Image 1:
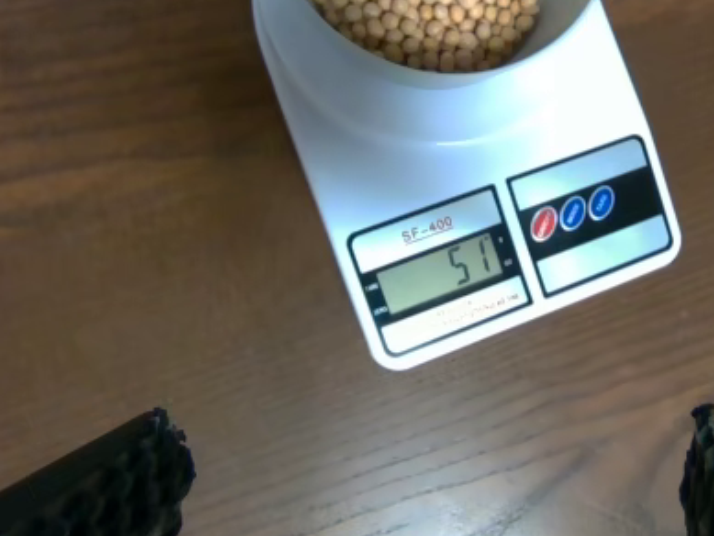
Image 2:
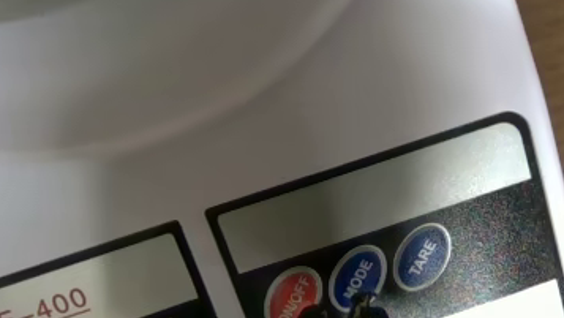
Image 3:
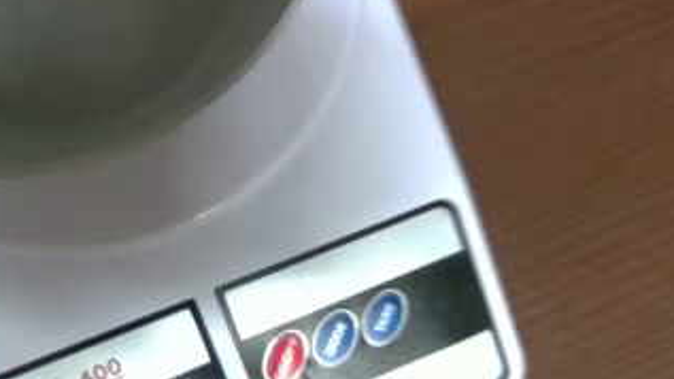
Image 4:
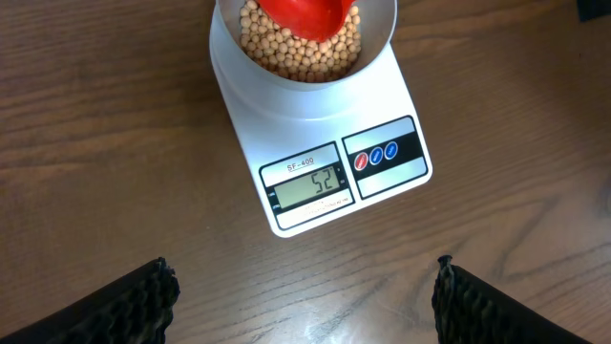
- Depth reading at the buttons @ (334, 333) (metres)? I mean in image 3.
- Around 0.181 metres.
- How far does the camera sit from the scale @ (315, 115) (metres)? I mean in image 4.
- Roughly 0.250 metres.
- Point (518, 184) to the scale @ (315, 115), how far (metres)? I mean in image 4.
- My estimate is 0.220 metres.
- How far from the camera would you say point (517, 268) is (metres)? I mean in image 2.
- I'd estimate 0.106 metres.
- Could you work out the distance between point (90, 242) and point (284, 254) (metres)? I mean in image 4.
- They're about 0.154 metres apart.
